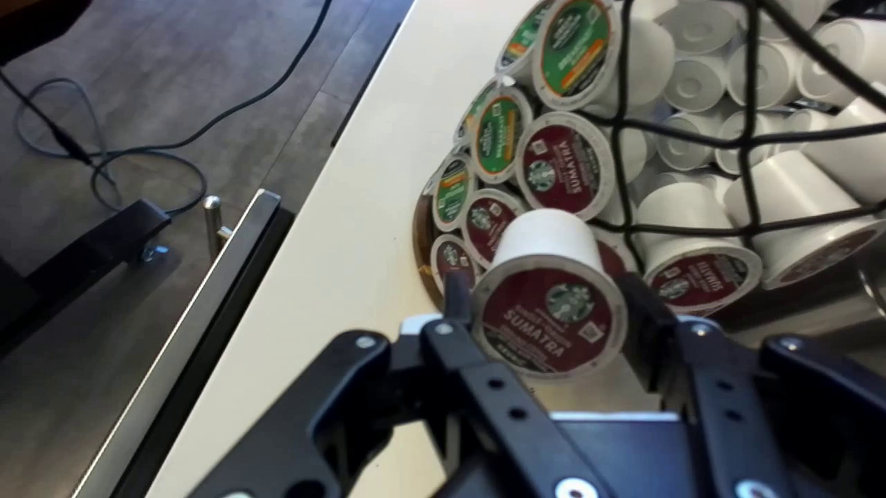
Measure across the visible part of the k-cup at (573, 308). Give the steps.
Actual span ≈ 4.5 cm
Edge pixels: (491, 266), (624, 334)
Span in the image = √((624 − 491)² + (334 − 266)²) = 149 px
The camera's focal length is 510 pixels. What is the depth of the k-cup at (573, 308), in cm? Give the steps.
Depth = focal length × actual span ÷ span in the image = 510 × 4.5 ÷ 149 = 15.4 cm
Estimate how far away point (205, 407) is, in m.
0.295
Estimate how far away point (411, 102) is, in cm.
44.0
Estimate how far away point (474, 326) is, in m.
0.162
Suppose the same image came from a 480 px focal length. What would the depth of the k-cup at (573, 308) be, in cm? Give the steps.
Depth = focal length × actual span ÷ span in the image = 480 × 4.5 ÷ 149 = 14.5 cm
